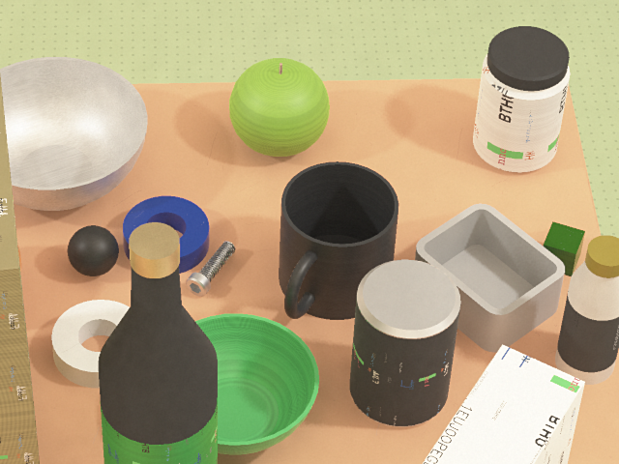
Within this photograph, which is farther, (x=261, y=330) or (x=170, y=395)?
(x=261, y=330)

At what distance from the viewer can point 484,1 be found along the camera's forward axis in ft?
10.454

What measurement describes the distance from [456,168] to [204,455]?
45.0cm

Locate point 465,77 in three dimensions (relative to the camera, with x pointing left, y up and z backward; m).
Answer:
(-0.235, 0.232, -3.066)

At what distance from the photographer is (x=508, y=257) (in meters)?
1.605

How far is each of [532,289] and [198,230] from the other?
267mm

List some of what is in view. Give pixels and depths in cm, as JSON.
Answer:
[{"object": "ball", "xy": [93, 250], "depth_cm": 156.4}, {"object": "bolt", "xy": [210, 270], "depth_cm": 158.2}]

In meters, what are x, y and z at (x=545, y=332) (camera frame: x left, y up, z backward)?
(-0.181, -0.077, -1.571)

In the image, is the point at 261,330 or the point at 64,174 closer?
the point at 261,330

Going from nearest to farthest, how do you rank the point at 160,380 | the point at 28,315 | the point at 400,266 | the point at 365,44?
1. the point at 160,380
2. the point at 400,266
3. the point at 28,315
4. the point at 365,44

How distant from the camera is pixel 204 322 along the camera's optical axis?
1507 millimetres

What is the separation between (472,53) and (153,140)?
1.469 m

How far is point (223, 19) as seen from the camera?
10.286ft

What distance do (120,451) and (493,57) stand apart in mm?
493

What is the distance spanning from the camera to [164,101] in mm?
1729

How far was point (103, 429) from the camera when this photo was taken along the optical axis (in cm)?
133.1

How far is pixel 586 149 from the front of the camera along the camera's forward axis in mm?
2971

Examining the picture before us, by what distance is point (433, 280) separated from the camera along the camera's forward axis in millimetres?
1455
